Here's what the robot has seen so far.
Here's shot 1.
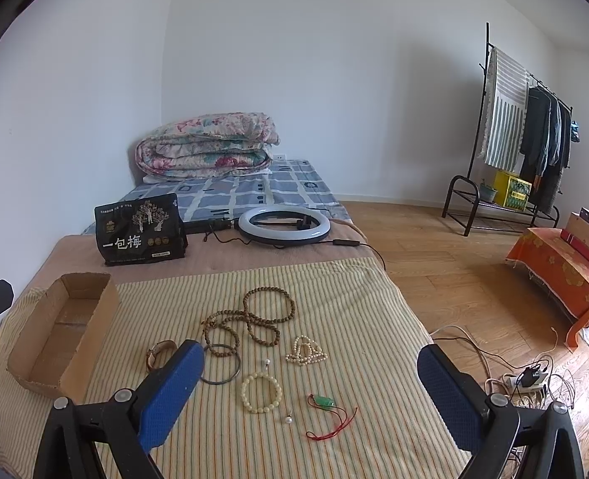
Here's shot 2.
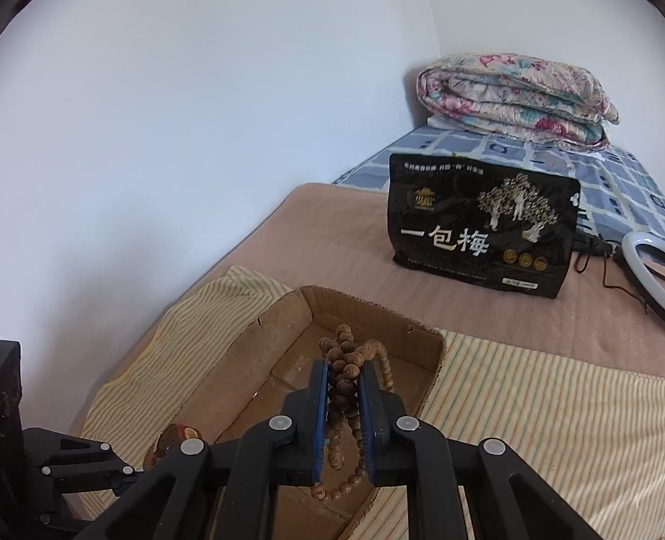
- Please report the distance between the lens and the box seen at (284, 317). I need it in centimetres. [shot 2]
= 29.6
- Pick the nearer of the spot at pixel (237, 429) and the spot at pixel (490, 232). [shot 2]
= spot at pixel (237, 429)
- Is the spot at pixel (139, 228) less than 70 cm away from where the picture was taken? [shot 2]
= Yes
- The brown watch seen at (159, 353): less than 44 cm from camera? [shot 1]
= Yes
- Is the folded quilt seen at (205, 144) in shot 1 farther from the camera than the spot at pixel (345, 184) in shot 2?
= Yes
